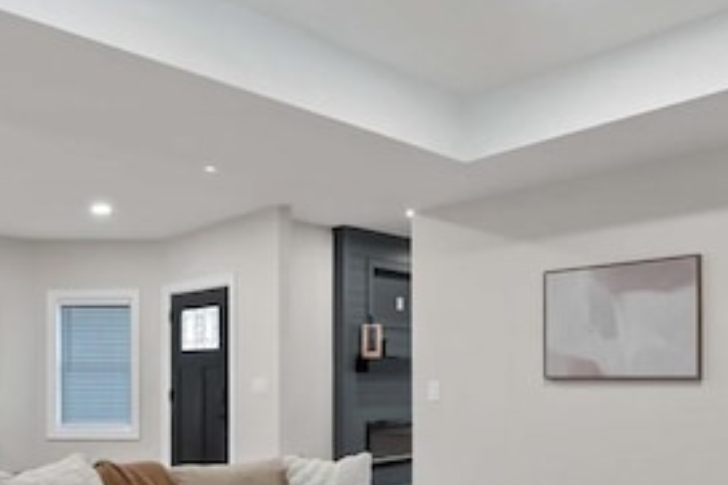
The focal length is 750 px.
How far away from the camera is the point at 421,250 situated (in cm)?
505

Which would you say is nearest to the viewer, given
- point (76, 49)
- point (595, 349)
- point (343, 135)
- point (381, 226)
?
point (76, 49)

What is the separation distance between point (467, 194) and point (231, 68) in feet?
7.14

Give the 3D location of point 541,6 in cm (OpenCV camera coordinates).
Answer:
(62, -84, 316)

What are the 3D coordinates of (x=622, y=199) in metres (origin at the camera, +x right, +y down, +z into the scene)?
(1.28, -0.18, 4.28)

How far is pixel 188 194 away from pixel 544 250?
241cm

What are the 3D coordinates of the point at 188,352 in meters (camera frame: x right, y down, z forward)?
(-1.53, 0.95, 6.29)

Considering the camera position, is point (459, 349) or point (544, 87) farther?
point (459, 349)

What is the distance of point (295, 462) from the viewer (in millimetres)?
3524

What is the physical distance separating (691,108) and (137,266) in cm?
486

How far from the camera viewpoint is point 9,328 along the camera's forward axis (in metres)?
6.49

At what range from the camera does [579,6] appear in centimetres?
319

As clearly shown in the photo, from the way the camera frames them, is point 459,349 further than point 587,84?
Yes

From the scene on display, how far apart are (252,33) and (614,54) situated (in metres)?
1.59

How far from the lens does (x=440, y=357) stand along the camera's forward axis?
15.8 ft

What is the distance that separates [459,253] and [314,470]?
1888 millimetres

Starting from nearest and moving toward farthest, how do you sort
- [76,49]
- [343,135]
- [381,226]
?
[76,49]
[343,135]
[381,226]

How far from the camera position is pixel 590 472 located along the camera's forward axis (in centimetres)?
414

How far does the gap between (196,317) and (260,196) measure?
150 cm

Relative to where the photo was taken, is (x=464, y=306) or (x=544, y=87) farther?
(x=464, y=306)

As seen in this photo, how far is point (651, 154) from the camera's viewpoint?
162 inches

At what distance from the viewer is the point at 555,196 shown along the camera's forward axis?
4.52m

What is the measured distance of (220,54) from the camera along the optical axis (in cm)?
285
